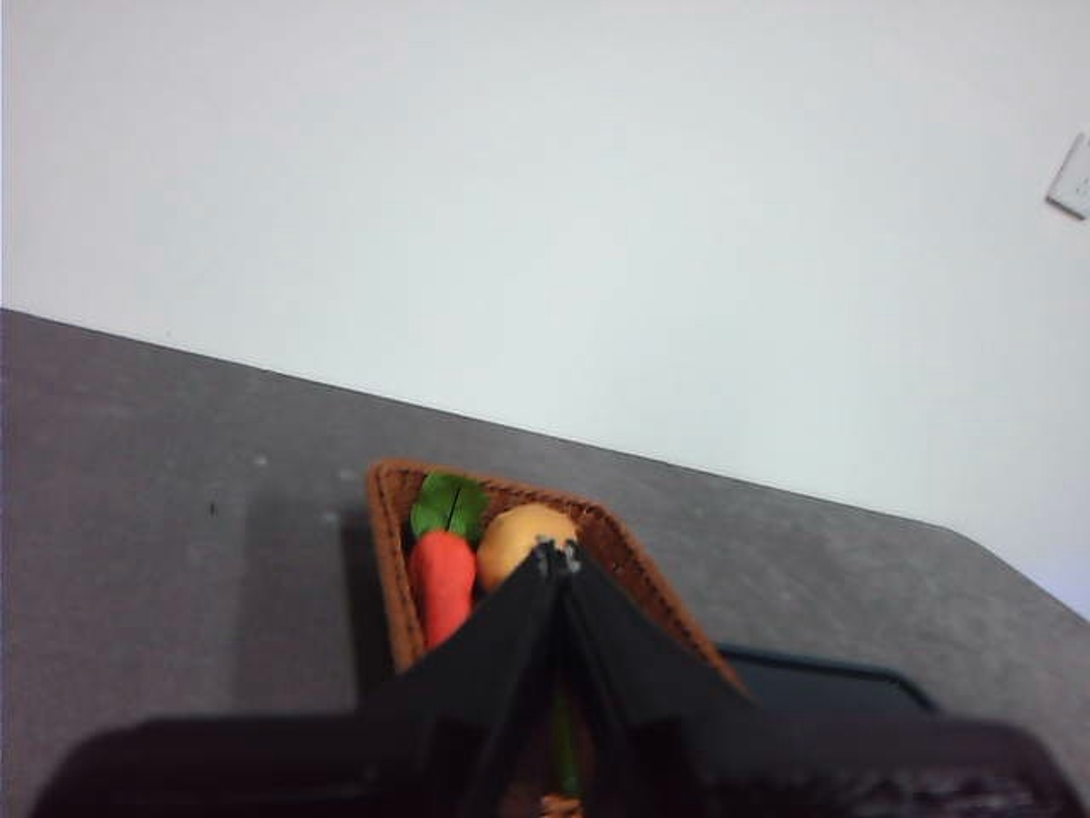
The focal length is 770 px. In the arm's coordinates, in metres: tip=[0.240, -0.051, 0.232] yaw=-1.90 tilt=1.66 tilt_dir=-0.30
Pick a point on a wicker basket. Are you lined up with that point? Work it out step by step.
Wicker basket: at (395, 481)
Spot straight below the gripper: below the image
Offset right in the image ≈ -0.058 m
Offset up in the image ≈ 0.365 m
Image right, in the arm's axes = (cos(yaw), sin(yaw)) = (cos(-1.90), sin(-1.90)) = (-0.323, -0.946)
Image up, in the arm's axes = (-sin(yaw), cos(yaw)) = (0.946, -0.323)
Move = offset right × image right + offset up × image up = -0.058 × (-0.323, -0.946) + 0.365 × (0.946, -0.323) = (0.364, -0.063) m
Target = tip + move = (0.240, -0.051) + (0.364, -0.063) = (0.604, -0.114) m
Distance to move = √(0.364² + (-0.063)²) = 0.369 m
Lined up (within 0.02 m)? 0.369 ≥ 0.02, so no
